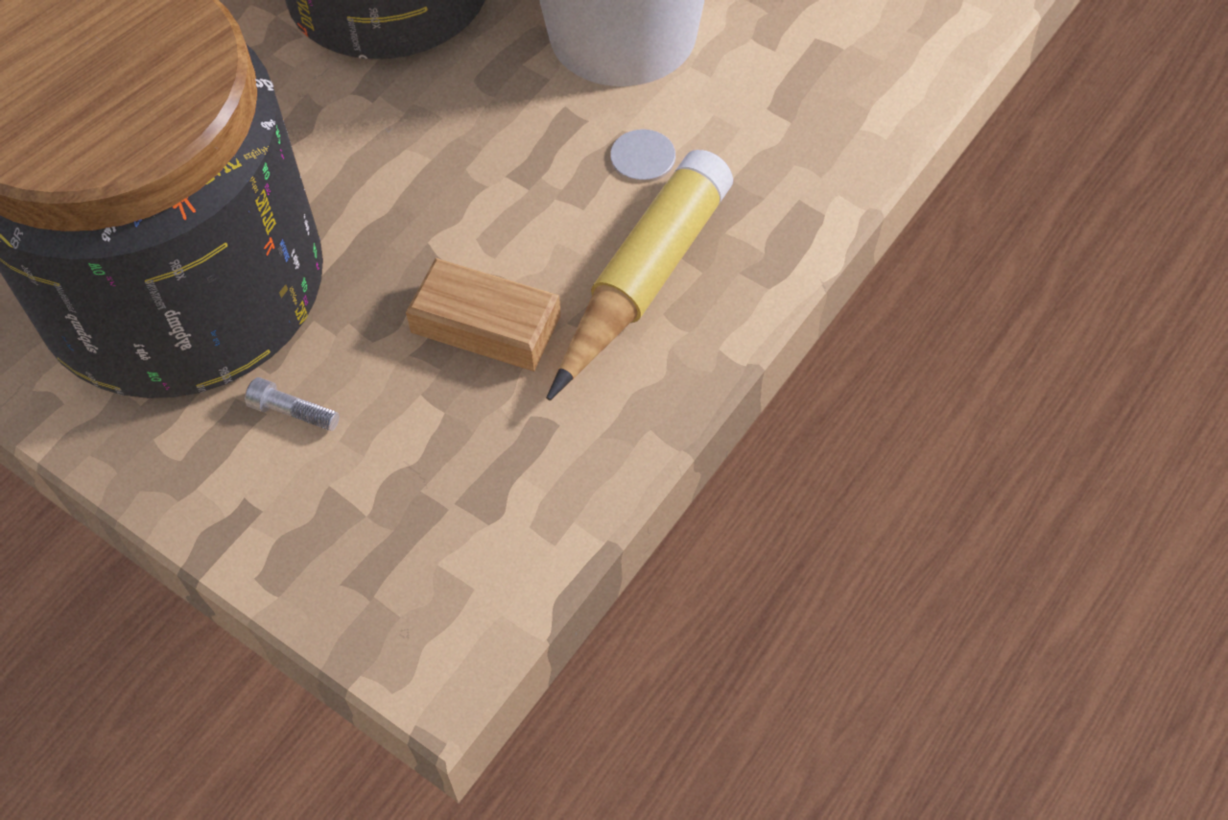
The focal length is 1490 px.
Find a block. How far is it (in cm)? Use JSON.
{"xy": [484, 314], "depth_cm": 44.1}
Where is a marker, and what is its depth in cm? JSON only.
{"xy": [646, 258], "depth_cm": 44.7}
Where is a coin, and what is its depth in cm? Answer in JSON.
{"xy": [643, 156], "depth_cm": 48.7}
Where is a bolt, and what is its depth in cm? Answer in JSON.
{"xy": [288, 404], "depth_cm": 43.5}
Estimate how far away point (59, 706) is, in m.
1.128
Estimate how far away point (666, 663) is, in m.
1.136
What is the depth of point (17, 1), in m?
0.399
